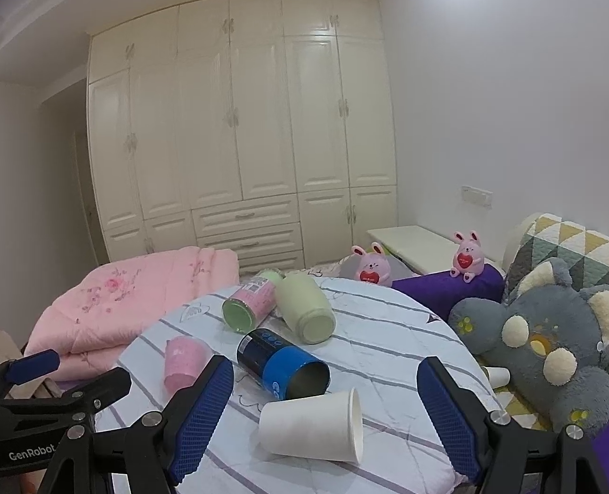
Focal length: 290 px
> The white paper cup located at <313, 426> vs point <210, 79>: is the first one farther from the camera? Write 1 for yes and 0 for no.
0
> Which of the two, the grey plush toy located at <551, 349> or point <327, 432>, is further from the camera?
The grey plush toy located at <551, 349>.
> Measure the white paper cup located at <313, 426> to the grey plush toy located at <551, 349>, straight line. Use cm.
64.8 cm.
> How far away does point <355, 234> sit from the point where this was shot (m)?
2.220 m.
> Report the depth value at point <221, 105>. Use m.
1.823 m.
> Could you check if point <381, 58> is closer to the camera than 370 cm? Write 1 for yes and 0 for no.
1
